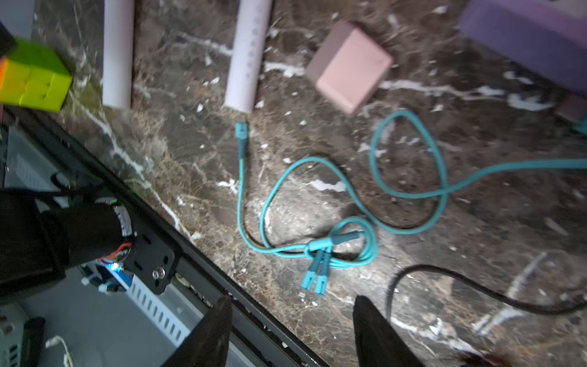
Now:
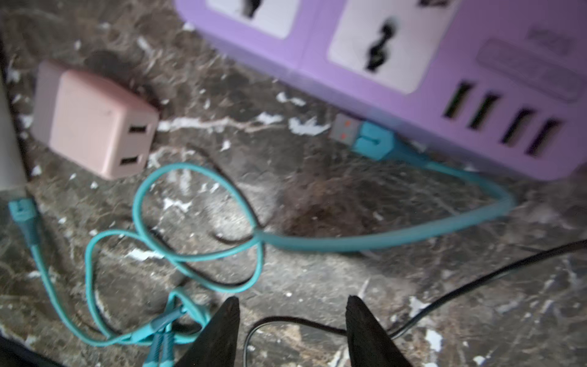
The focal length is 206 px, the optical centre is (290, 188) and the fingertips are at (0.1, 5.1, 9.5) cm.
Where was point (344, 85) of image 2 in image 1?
out of view
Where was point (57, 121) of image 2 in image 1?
[334, 62]
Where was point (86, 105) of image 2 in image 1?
[362, 54]
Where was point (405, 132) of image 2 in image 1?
out of view
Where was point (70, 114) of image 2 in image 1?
[346, 59]
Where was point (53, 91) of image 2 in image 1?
[341, 40]
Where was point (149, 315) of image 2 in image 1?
[308, 237]
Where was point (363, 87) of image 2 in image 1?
out of view
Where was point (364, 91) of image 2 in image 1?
out of view
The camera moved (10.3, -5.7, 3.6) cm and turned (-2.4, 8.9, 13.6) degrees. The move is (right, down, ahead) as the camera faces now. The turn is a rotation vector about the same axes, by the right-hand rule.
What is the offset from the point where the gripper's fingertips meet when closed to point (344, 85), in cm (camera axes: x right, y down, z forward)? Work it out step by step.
In image 1: out of view, so can't triangulate
Estimated depth ≈ 7.7 cm
Right of the camera ≈ 2.0 cm
Down from the camera ≈ -3.6 cm
Offset = (right, down, depth) - fingertips = (2.0, -3.6, 7.7) - (0.1, 5.1, 9.5) = (1.9, -8.7, -1.8) cm
Between the fingers? no
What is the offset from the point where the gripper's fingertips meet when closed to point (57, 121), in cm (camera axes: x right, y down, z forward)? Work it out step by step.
In image 1: (334, 62)
Lens distortion: small
With the camera's turn undone = (334, 62) rotated by (2.4, -8.9, -13.6) degrees = (270, 48)
Shift in x = 270 - 57 = 213 px
Pixels from centre = 270 - 290 = -20 px
Depth = (focal length · move right - pixels from centre · move ahead) / shift = (206 · 10.3 - (-20) · 3.6) / 213 = (2121.8 - (-72)) / 213 = 2193.8 / 213 = 10.3 cm
Right of the camera ≈ -11.7 cm
Down from the camera ≈ -3.2 cm
Offset = (right, down, depth) - fingertips = (-11.7, -3.2, 10.3) - (0.1, 5.1, 9.5) = (-11.8, -8.3, 0.8) cm
Between the fingers? no
